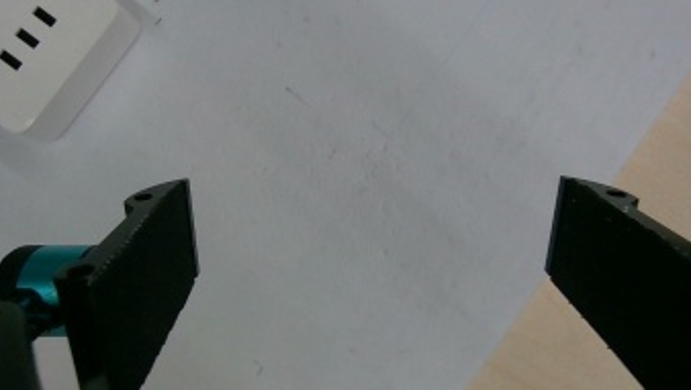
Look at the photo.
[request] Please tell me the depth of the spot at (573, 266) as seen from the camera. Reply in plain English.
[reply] Estimated at 9.7 cm.
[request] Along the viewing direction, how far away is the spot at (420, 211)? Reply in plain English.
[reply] About 26.0 cm.
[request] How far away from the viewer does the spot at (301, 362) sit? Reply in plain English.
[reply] 25.5 cm or so.
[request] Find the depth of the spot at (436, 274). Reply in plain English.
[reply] Looks like 26.1 cm.
